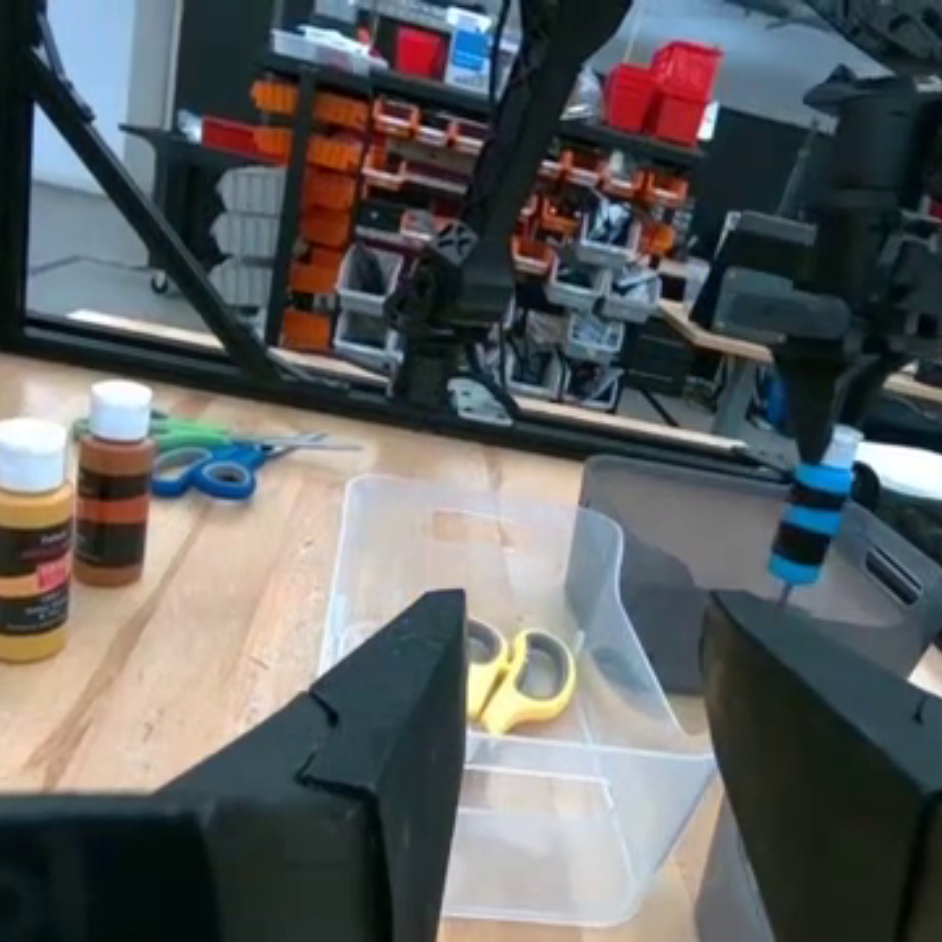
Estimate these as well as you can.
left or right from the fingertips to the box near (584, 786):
right
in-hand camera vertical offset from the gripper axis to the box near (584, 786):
down: 13cm
